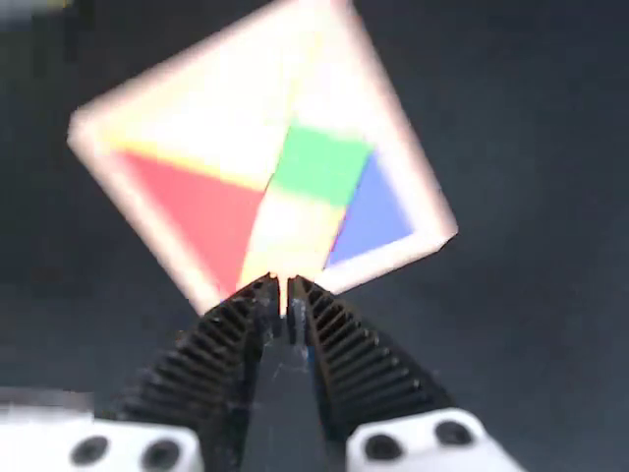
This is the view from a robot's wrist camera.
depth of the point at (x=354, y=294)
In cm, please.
about 22.7 cm
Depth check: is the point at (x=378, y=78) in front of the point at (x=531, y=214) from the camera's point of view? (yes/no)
yes
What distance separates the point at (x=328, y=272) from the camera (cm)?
about 21.6 cm
